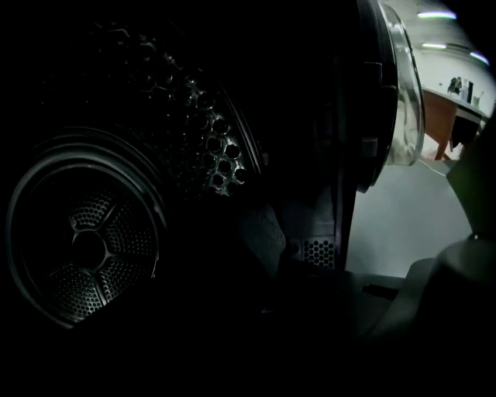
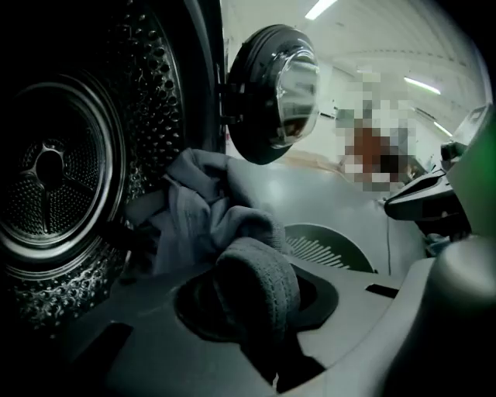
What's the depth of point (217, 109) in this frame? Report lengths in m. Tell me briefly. 0.198 metres or so.
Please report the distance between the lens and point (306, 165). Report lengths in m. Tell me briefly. Close to 1.012 metres.
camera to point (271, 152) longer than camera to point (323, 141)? no
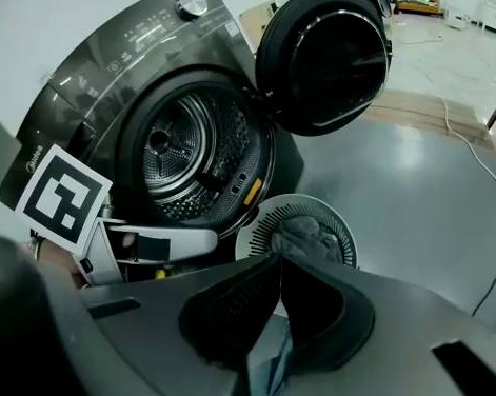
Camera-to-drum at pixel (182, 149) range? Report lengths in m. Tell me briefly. Roughly 0.792 metres from the viewpoint.
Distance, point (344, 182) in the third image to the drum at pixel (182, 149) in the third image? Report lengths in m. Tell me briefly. Around 0.820 metres, point to point.
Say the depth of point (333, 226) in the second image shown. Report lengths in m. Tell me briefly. 0.555 metres, roughly.
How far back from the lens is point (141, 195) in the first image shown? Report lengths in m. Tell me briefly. Somewhere near 0.266 metres.
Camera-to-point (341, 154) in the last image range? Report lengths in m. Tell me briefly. Point (341, 154) in the last image sits about 0.700 metres away.
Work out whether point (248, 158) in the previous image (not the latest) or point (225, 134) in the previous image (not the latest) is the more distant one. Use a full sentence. My answer is point (248, 158) in the previous image (not the latest).
